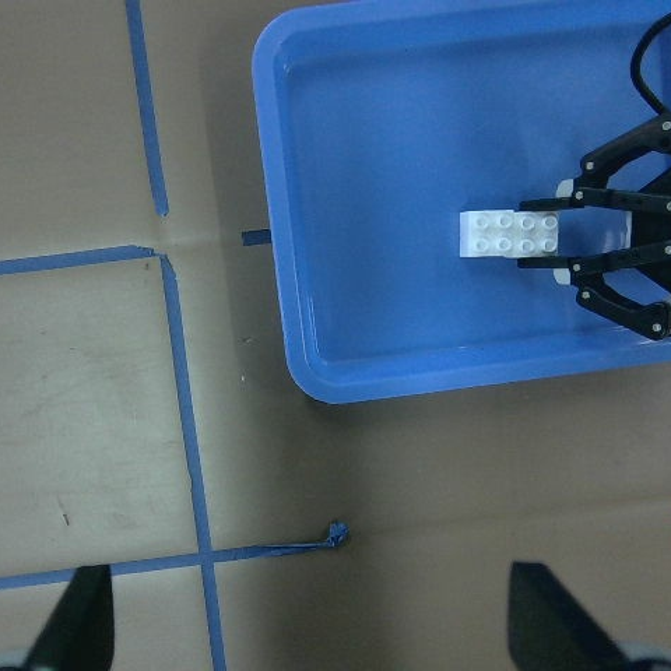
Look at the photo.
Give the lateral move that would center the gripper on the white block.
1) left 15.8 centimeters 2) right 15.8 centimeters
-> 2) right 15.8 centimeters
